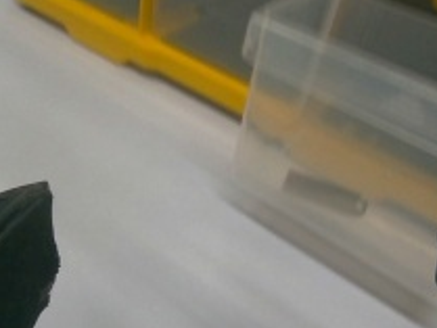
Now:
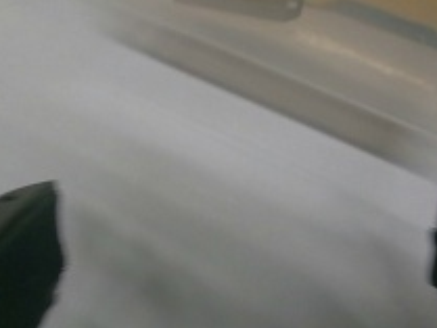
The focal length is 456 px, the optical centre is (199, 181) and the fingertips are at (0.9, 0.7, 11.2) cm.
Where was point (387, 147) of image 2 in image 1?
[419, 315]
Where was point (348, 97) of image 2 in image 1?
[393, 274]
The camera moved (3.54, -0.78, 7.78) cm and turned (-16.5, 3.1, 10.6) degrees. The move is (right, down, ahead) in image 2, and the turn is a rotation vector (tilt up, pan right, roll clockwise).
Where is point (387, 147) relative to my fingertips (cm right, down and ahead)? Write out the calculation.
Match in image 1: (419, 315)
Lens distortion: small
With the camera's turn undone = (419, 315) rotated by (16.5, -3.1, -10.6) degrees = (391, 141)
Parallax in y = 141 − 147 = -6 px, too small to triangulate
Depth by eye ≈ 14.4 cm
Right of the camera = (x − centre x) × depth ÷ focal length = (387 − 199) × 14.4 ÷ 456 = 5.9 cm
Down from the camera = (y − centre y) × depth ÷ focal length = (147 − 181) × 14.4 ÷ 456 = -1.1 cm
Offset = (right, down, depth) − fingertips = (5.9, -1.1, 14.4) − (0.9, 0.7, 11.2) = (5.0, -1.8, 3.2) cm
Would the fingertips close on that exact spot? no
